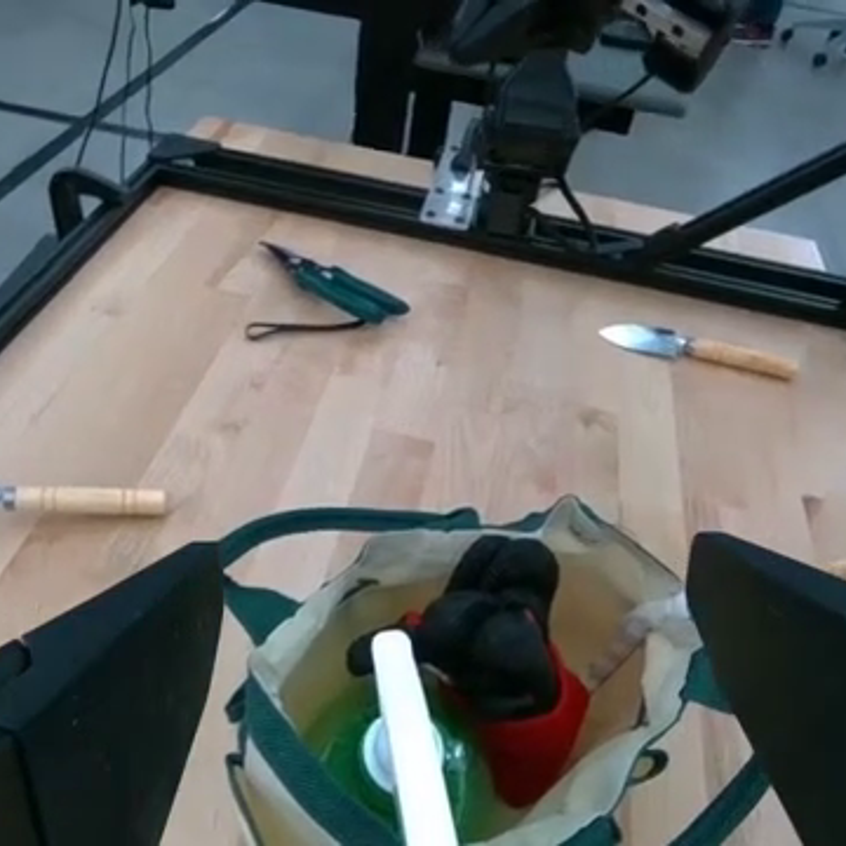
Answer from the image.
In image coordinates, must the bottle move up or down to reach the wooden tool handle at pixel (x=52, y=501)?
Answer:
up
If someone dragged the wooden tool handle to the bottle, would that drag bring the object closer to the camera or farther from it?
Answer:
closer
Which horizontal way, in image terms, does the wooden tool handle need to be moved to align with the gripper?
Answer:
right
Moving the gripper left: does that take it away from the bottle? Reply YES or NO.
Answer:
NO
